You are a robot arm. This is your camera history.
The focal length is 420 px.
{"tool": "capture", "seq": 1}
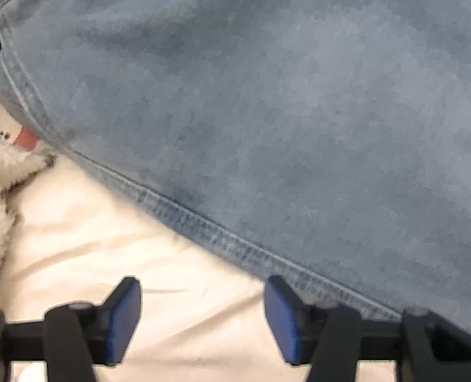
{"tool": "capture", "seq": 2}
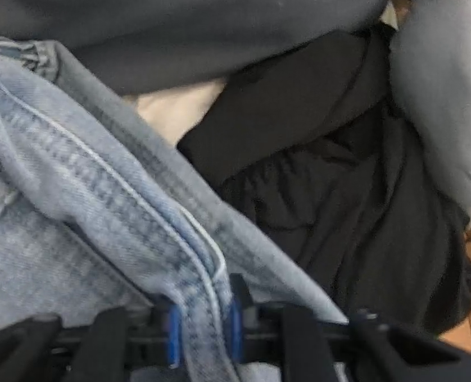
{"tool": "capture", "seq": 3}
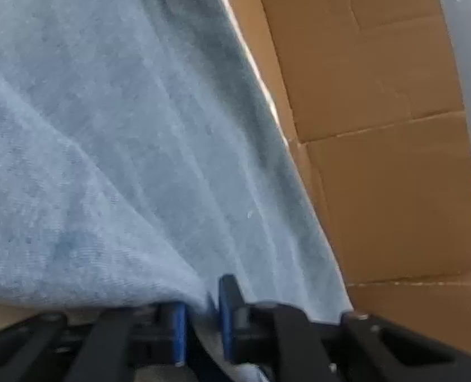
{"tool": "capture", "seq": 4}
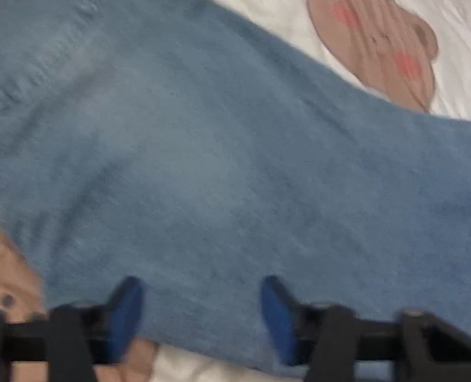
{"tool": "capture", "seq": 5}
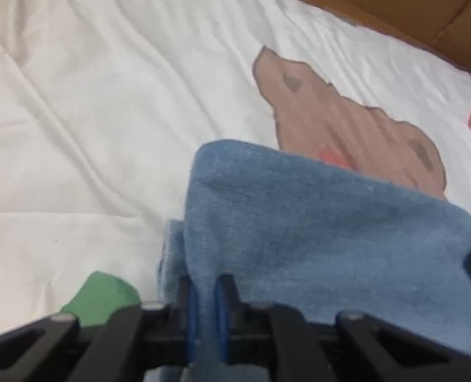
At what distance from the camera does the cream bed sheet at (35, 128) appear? The camera is 21.2 centimetres from the cream bed sheet at (35, 128).
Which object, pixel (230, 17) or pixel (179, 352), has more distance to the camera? Pixel (230, 17) is the more distant one.
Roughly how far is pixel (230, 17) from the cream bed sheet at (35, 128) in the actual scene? Straight line: 19.3 centimetres.
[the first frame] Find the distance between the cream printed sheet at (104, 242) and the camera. It's roughly 26.0 centimetres from the lens.
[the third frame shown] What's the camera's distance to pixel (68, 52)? About 16.5 centimetres from the camera.
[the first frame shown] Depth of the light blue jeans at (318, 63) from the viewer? Looks like 23.7 centimetres.
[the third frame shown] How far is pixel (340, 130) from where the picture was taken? It's roughly 52.3 centimetres from the lens.
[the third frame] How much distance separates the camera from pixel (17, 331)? Somewhere near 8.4 centimetres.
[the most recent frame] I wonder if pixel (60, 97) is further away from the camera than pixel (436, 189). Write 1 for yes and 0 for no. 0
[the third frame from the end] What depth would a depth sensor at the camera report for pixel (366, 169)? About 51.8 centimetres.
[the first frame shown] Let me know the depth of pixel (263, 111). About 24.0 centimetres from the camera.
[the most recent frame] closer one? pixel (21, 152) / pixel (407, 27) pixel (21, 152)
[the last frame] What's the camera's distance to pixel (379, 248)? The depth is 19.9 centimetres.
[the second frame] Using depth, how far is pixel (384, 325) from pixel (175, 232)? My estimate is 6.7 centimetres.
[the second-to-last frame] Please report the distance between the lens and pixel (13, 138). I'd say 26.7 centimetres.
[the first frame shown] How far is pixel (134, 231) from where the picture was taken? That's 25.8 centimetres.
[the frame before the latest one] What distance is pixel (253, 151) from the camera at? That's 33.2 centimetres.
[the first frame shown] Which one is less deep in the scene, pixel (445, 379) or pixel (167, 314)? Pretty sure it's pixel (445, 379).
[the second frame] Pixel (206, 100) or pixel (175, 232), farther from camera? pixel (206, 100)
